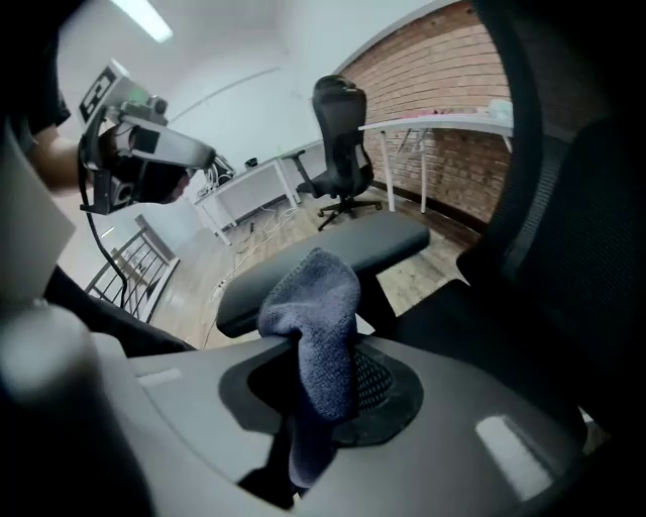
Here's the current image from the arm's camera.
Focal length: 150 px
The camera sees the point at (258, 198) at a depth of 2450 mm.
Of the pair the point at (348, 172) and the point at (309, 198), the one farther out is the point at (309, 198).
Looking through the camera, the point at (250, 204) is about 2461 mm away.
